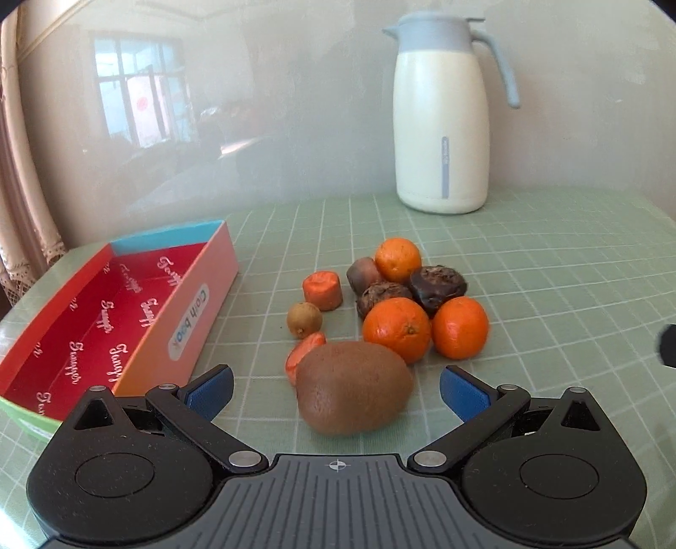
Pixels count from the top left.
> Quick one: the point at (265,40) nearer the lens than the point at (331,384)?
nope
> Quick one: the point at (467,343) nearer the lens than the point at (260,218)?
yep
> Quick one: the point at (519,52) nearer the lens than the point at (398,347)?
nope
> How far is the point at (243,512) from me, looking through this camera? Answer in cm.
4
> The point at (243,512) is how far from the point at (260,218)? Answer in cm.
43
